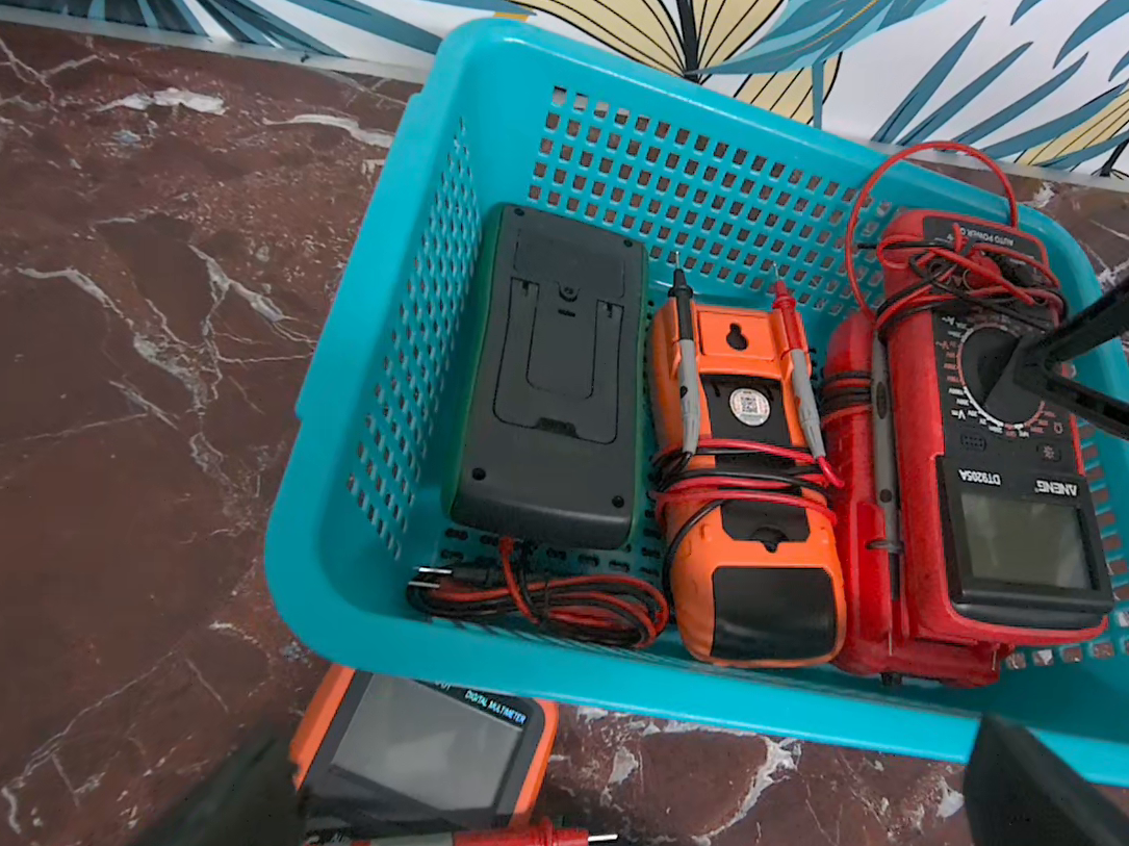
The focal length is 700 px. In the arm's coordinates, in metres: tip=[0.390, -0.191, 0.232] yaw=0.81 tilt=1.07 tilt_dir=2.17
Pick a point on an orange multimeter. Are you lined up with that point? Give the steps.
Orange multimeter: pixel (427, 746)
Going straight down, the gripper lands at: (453, 802)
Error right in the picture ≈ -0.011 m
Error up in the picture ≈ 0.014 m
Picture right, in the arm's axes = (cos(yaw), sin(yaw)) = (cos(0.81), sin(0.81)) = (0.689, 0.724)
Picture up, in the arm's axes = (-sin(yaw), cos(yaw)) = (-0.724, 0.689)
Move = error right × picture right + error up × picture up = -0.011 × (0.689, 0.724) + 0.014 × (-0.724, 0.689) = (-0.018, 0.002) m
New position = tip + move = (0.390, -0.191) + (-0.018, 0.002) = (0.372, -0.189) m
Length of the move = √((-0.018)² + 0.002²) = 0.018 m
Lined up (within 0.02 m)? 0.018 < 0.02, so yes
